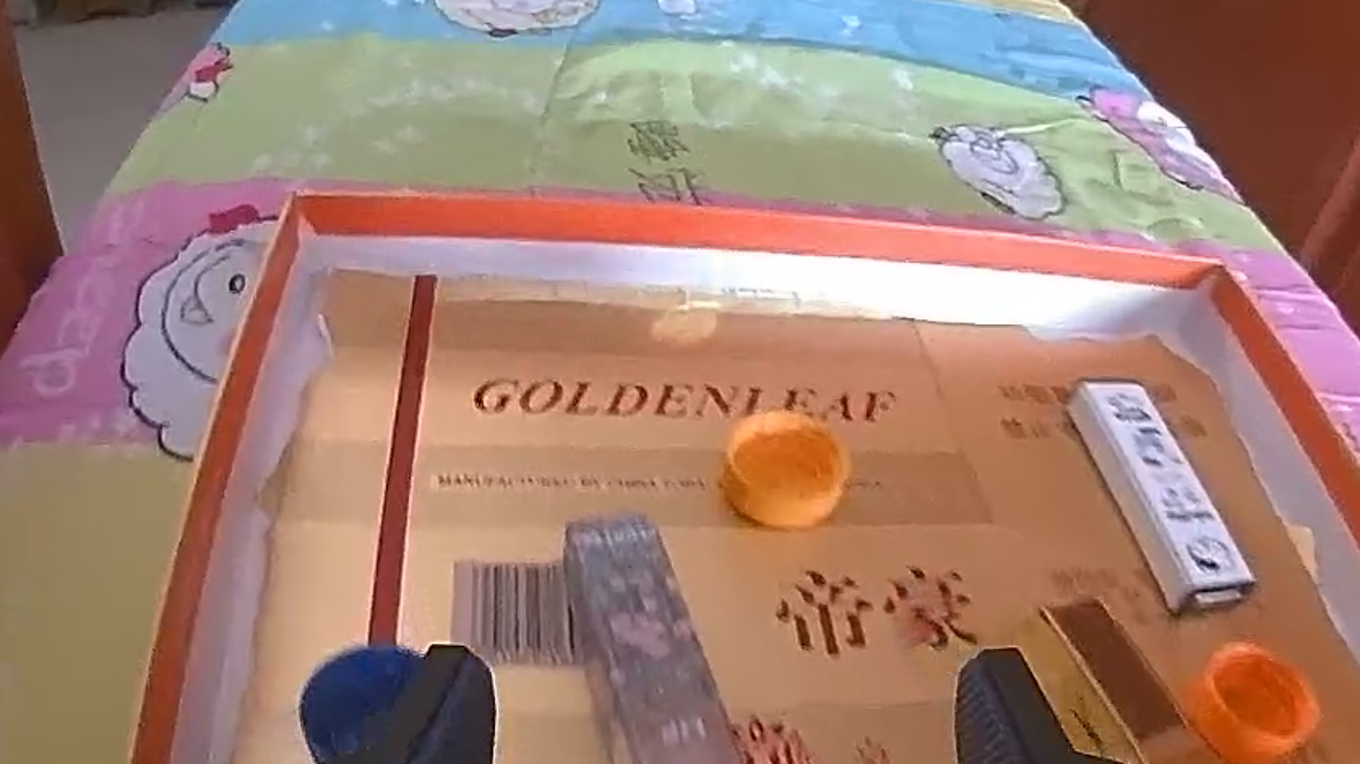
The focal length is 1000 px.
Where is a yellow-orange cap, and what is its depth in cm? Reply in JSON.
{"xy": [784, 469], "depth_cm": 24.2}
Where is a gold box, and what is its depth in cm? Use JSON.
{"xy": [1125, 696], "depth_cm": 19.2}
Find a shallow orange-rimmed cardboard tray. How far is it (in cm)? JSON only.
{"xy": [216, 531], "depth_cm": 19.0}
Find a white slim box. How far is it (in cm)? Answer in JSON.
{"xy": [1161, 493], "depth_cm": 25.5}
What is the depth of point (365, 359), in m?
0.257
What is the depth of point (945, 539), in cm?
24.6
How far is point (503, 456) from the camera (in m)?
0.243
